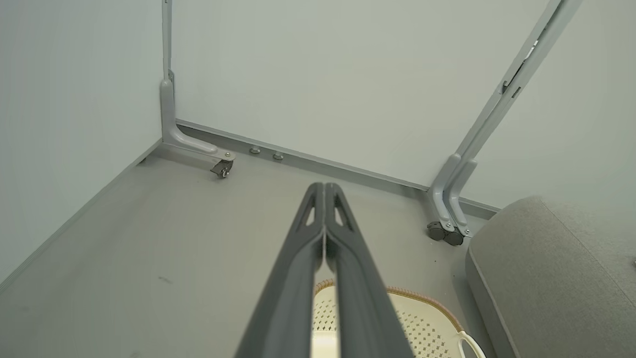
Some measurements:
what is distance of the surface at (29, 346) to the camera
From the viewpoint of this photo, the surface at (29, 346) is 0.400 m away.
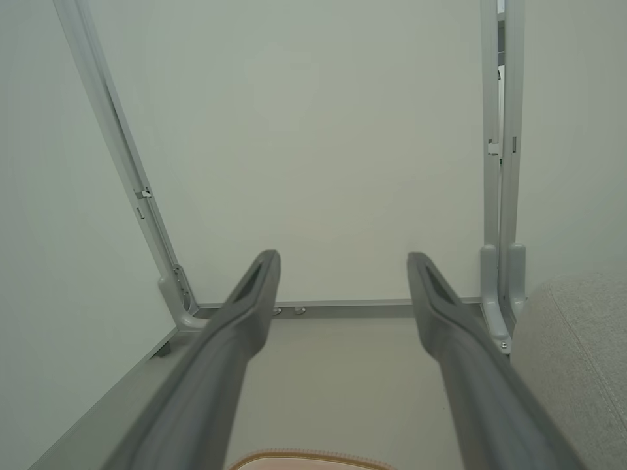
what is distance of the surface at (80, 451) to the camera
From the viewpoint of this photo, the surface at (80, 451) is 0.756 m away.
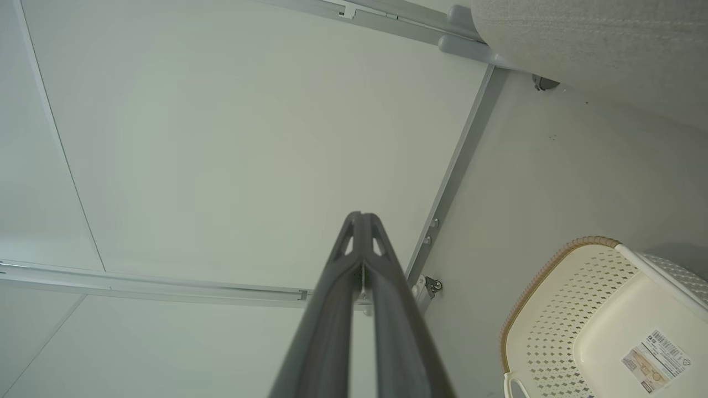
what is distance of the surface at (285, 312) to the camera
From the viewpoint of this photo, the surface at (285, 312) is 0.969 m away.
